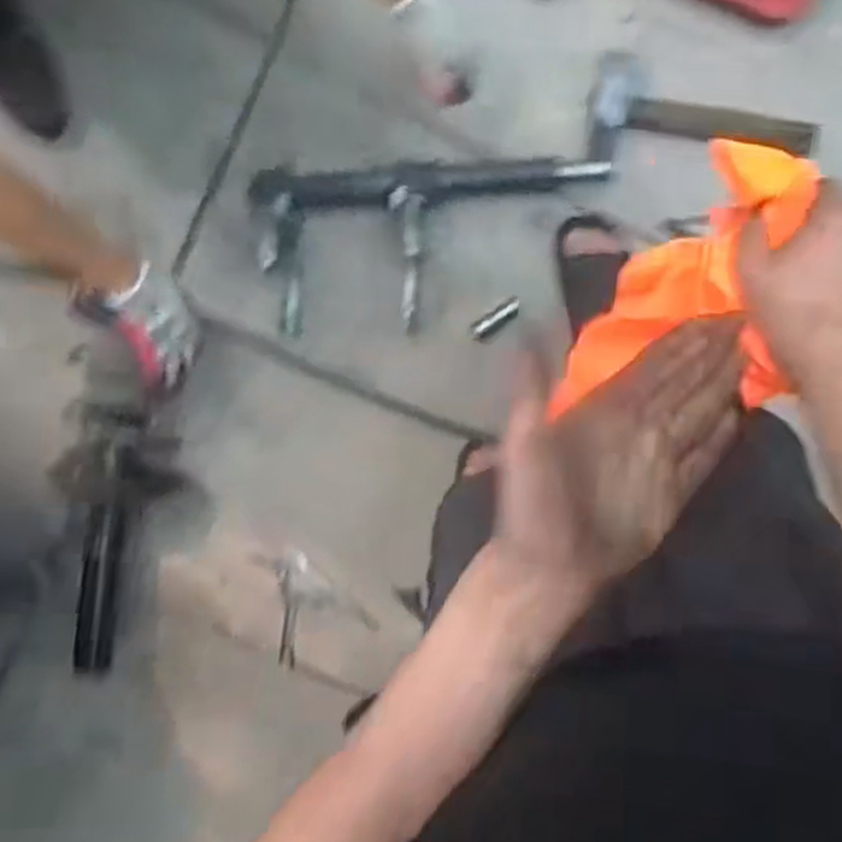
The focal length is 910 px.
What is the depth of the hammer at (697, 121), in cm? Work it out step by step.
Edge pixels: (586, 125), (816, 125)
True size across the view ≈ 32.0 cm
Size in pixels = 816 - 586 = 230 px
Distance from the camera = focal length × true size / size in pixels = 910 × 32.0 / 230 = 126.6 cm
